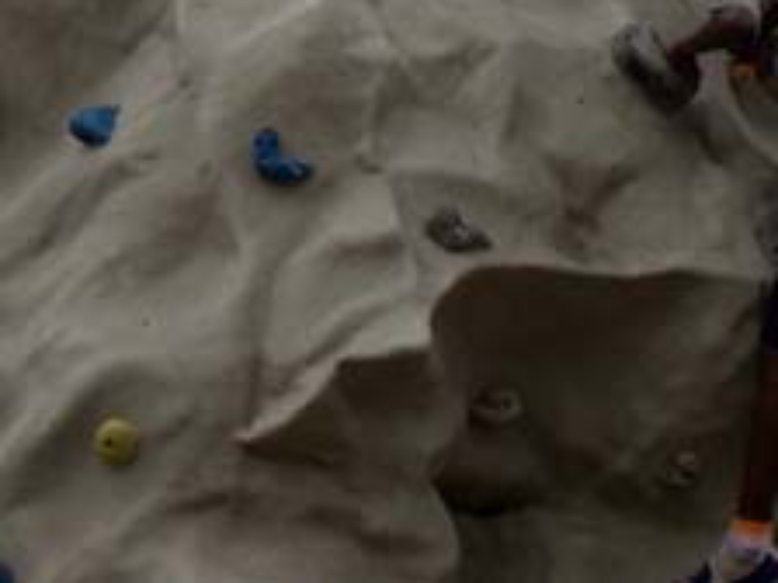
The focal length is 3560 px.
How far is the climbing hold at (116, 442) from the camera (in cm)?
724.9
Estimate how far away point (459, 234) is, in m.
7.42
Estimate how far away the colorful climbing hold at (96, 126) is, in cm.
758.9
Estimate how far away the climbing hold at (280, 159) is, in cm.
754.5
